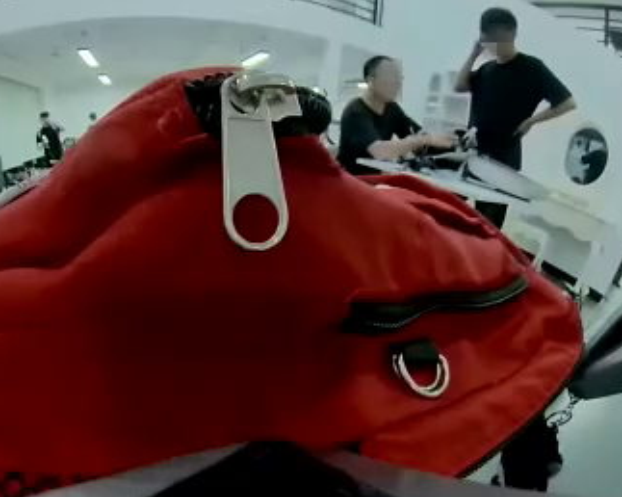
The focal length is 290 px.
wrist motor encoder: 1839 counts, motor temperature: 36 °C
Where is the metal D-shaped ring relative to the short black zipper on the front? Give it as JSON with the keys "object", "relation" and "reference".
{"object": "metal D-shaped ring", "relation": "below", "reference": "short black zipper"}
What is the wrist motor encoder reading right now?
1839 counts
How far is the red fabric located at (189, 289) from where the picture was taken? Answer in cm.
8
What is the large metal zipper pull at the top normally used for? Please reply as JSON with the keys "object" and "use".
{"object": "zipper pull", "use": "sliding a zipper open or closed"}
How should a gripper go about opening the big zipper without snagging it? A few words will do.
Grip the tab, pull gently along the zipper.
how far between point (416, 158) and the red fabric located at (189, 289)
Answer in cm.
149
